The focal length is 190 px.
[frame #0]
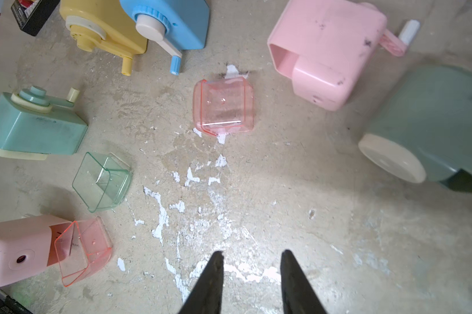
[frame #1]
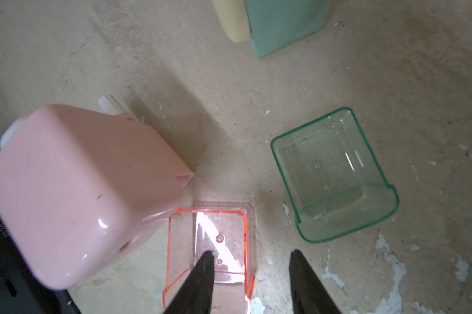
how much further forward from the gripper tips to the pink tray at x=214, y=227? roughly 46 mm
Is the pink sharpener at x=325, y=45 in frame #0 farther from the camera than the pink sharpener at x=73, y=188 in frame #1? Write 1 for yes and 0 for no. 1
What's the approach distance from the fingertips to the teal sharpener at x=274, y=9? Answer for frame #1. roughly 57 mm
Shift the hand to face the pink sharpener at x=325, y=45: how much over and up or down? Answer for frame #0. right: 56 mm; up: 89 mm
